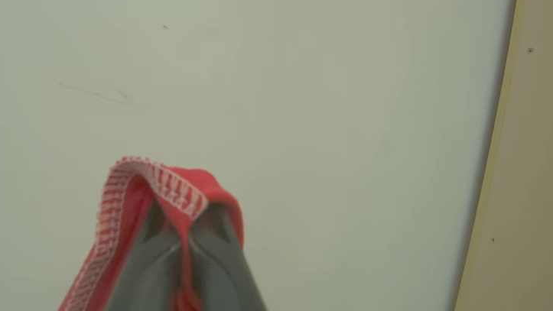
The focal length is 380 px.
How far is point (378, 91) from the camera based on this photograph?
20.87 inches

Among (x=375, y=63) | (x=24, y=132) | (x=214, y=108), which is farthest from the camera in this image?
(x=375, y=63)

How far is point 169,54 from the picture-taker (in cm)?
41.4

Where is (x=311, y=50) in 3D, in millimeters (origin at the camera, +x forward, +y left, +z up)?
(484, -40, 130)

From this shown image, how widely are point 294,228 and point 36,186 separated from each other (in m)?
0.33

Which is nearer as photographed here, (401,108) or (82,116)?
(82,116)

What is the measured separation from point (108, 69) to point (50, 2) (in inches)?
3.45

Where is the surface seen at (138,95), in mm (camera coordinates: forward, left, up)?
(405, 156, 69)

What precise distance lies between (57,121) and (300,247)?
358mm

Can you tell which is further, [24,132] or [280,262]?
[280,262]

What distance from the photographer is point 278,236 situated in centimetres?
51.9

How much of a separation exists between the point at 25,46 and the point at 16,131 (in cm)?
8.9

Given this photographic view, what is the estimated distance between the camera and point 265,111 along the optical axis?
0.47 meters

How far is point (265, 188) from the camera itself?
0.49m

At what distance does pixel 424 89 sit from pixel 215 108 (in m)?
0.29

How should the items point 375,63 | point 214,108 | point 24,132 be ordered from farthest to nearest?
1. point 375,63
2. point 214,108
3. point 24,132

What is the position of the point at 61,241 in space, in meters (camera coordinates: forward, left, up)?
(0.391, 0.249, -0.099)

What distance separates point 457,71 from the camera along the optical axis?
578mm

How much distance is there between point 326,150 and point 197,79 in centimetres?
19.3

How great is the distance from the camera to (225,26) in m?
0.43

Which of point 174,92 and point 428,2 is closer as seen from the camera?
point 174,92

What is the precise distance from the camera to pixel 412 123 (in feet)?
1.83

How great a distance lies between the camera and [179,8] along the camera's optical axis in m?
0.41
